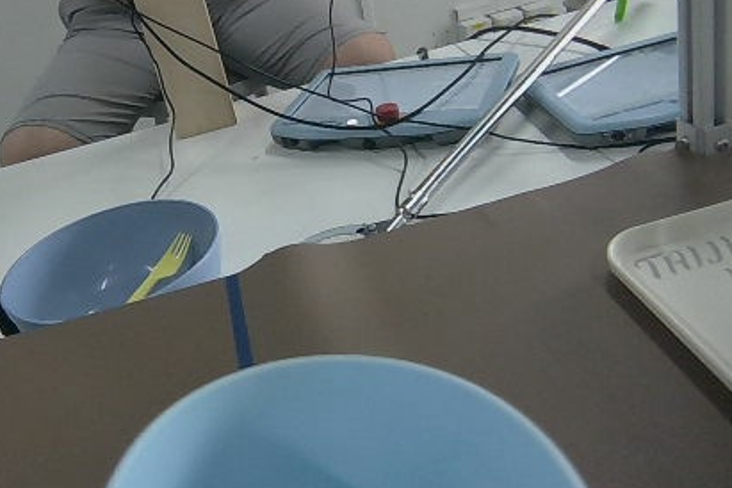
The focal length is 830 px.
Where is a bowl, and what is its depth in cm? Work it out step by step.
Location: (88, 266)
Opposite edges: (1, 289), (218, 227)
Span in pixels = √((218 - 1)² + (289 - 227)²) = 226 px
Real span ≈ 19.3 cm
Distance = focal length · real span / span in pixels = 830 · 19.3 / 226 = 70.9 cm
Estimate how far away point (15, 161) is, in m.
1.309
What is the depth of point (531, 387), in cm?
45.4
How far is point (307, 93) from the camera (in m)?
1.165
